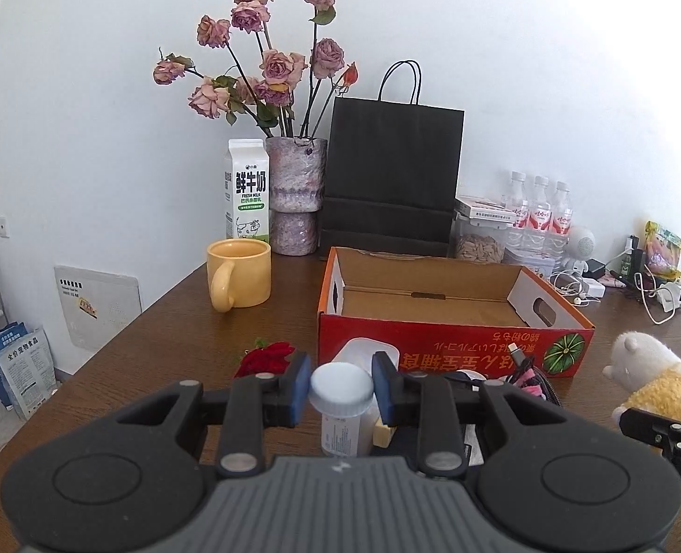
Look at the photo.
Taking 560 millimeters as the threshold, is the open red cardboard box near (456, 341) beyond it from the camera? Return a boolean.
False

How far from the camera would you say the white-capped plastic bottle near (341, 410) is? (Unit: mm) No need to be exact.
About 123 millimeters.

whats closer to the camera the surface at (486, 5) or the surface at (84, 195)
The surface at (486, 5).

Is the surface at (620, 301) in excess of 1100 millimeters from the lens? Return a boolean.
False

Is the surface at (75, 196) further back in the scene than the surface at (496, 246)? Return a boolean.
True

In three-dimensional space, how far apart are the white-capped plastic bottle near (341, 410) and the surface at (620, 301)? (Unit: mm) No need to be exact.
About 801 millimeters.

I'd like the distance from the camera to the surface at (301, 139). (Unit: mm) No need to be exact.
About 618 millimeters.

